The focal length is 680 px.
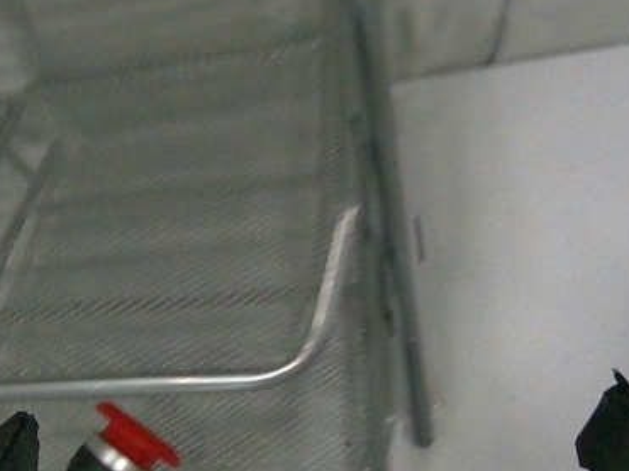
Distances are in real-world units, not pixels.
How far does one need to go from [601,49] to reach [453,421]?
1.035 feet

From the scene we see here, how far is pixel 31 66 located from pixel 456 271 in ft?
1.071

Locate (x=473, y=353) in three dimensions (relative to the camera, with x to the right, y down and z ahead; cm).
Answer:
(8.6, 6.5, 37.9)

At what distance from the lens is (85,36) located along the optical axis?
45.6cm

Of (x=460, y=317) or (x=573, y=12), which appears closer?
(x=460, y=317)

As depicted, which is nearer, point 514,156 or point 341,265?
point 341,265

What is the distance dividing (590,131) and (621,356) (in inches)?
6.74

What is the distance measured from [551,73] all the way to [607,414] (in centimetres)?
45.7

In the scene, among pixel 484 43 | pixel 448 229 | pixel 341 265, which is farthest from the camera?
pixel 484 43

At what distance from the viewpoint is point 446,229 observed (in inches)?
17.25

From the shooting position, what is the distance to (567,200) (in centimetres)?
44.1

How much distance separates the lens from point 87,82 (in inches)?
18.90

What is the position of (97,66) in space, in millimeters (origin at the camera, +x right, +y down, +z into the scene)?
(-155, -121, 473)

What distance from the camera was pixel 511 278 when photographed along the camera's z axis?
0.409m

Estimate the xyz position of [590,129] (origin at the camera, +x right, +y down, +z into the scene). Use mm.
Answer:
(182, -70, 476)

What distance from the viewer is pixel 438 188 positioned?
18.16 inches

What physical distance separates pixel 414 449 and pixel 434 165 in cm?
20.4

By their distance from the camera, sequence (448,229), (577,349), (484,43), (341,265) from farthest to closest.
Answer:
(484,43) → (448,229) → (577,349) → (341,265)

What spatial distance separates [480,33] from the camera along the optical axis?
0.500 metres

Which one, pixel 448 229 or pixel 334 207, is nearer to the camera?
pixel 334 207

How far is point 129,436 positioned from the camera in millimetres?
241

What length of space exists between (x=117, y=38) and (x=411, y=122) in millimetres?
216

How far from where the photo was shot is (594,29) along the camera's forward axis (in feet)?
1.652
